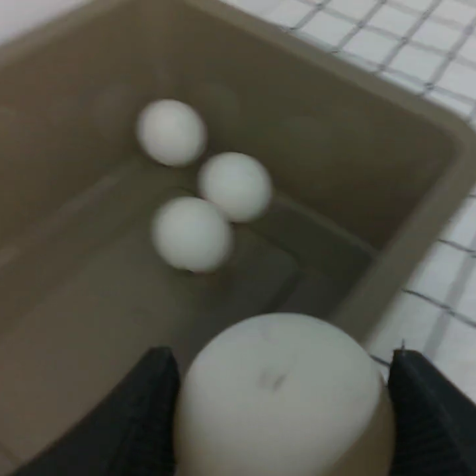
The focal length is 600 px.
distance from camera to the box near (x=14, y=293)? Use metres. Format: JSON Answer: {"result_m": 0.322}
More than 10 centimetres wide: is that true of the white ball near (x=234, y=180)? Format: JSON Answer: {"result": false}
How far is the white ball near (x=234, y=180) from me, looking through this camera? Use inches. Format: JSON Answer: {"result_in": 13.2}
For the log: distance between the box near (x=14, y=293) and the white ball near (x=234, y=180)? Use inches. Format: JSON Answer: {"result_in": 5.3}
